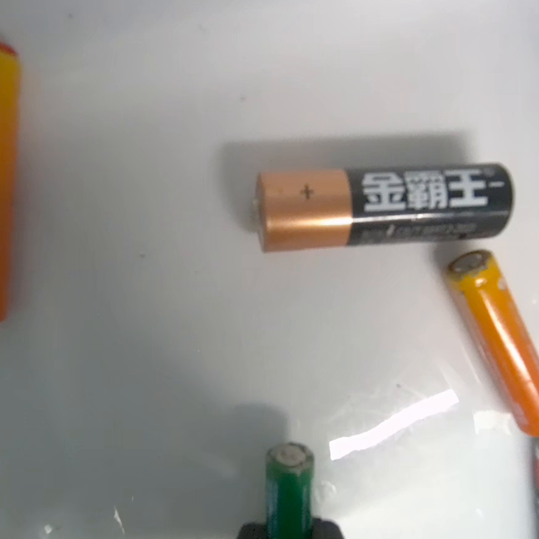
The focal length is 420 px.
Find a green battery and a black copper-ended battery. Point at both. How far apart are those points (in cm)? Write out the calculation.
Green battery: at (290, 460), depth ≈ 8.6 cm
Black copper-ended battery: at (360, 205), depth ≈ 7.3 cm
Offset in the image plane ≈ 4.8 cm
Depth offset = 8.6 - 7.3 = 1.3 cm
Straight-line distance = sqrt(offset in the image plane^2 + depth offset^2) = sqrt(4.8^2 + 1.3^2) = 5.0 cm
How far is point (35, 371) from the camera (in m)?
0.079
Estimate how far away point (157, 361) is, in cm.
8.2
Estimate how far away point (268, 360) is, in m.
0.086
